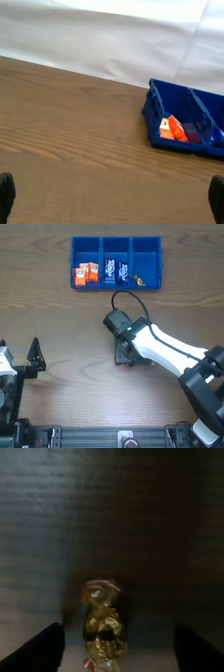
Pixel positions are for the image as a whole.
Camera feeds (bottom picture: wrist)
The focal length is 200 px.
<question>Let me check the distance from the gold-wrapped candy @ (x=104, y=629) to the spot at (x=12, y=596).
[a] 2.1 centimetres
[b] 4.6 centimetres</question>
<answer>[b]</answer>
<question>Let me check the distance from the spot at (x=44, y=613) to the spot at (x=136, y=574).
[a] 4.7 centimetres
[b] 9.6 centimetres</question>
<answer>[a]</answer>
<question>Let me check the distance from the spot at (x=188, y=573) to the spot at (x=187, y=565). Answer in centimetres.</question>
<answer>0.4 centimetres</answer>
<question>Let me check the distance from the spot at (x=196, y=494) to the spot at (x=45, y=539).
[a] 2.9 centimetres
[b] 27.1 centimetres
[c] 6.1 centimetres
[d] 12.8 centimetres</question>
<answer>[c]</answer>
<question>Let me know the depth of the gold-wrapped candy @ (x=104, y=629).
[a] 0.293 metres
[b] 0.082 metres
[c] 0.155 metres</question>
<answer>[b]</answer>
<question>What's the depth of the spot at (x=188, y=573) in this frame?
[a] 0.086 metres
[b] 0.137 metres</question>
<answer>[a]</answer>
